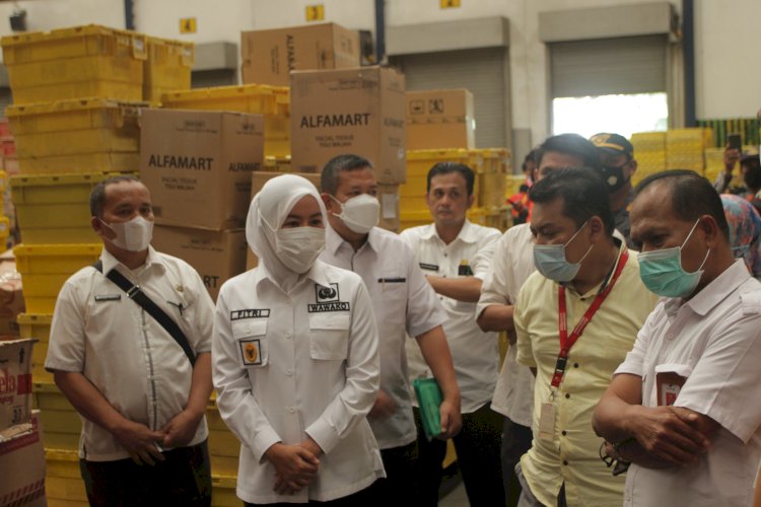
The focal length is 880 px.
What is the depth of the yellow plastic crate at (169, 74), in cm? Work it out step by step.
Opposite edges: (157, 37), (157, 105)
Real span ≈ 36.1 cm
Span in the image = 105 − 37 = 68 px
Distance from the camera = focal length × real span ÷ span in the image = 880 × 36.1 ÷ 68 = 467.2 cm
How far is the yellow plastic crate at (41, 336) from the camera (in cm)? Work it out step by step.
Opposite edges: (37, 314), (37, 383)
Real span ≈ 33.9 cm
Span in the image = 383 − 314 = 69 px
Distance from the camera = focal length × real span ÷ span in the image = 880 × 33.9 ÷ 69 = 432.3 cm
